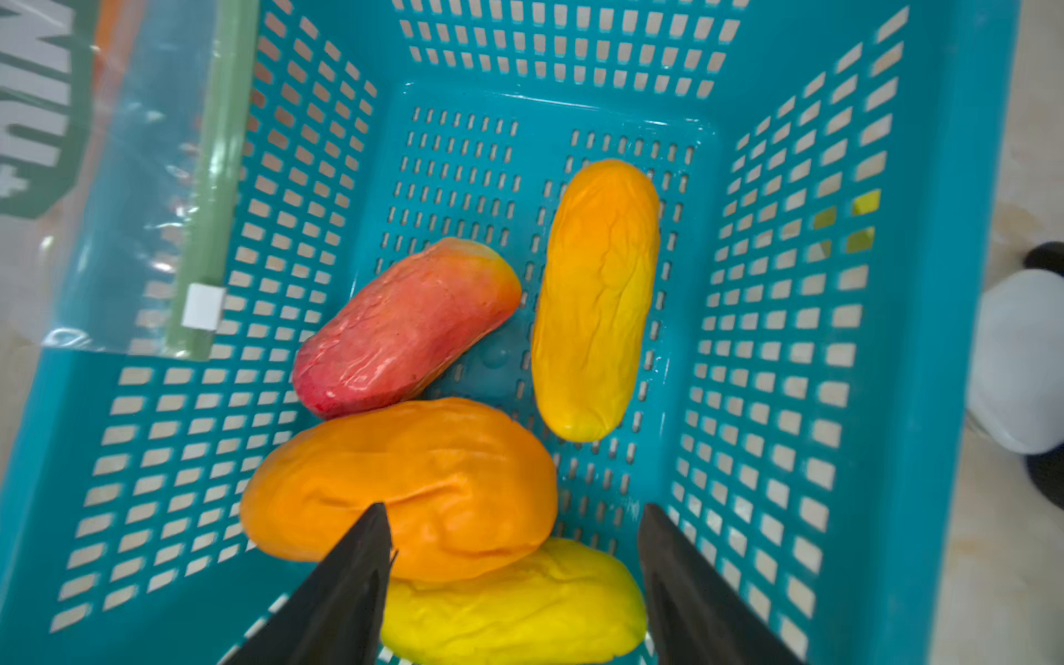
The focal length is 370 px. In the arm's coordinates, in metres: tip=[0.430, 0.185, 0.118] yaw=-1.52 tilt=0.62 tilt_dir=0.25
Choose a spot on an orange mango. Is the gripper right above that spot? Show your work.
Orange mango: pixel (403, 489)
Spot straight below the gripper: (541, 475)
Gap right in the picture: about -0.049 m
Gap up in the picture: about -0.003 m
Picture right, in the arm's axes = (cos(yaw), sin(yaw)) = (cos(-1.52), sin(-1.52)) = (0.051, -0.999)
Picture up, in the arm's axes = (-sin(yaw), cos(yaw)) = (0.999, 0.051)
Move = gap right * picture right + gap up * picture up = -0.049 * (0.051, -0.999) + (-0.003) * (0.999, 0.051) = (-0.005, 0.049) m
Target = tip + move = (0.430, 0.185) + (-0.005, 0.049) = (0.425, 0.234) m
Distance to move = sqrt((-0.005)^2 + 0.049^2) = 0.049 m
Lined up (within 0.02 m)? 0.049 >= 0.02, so no
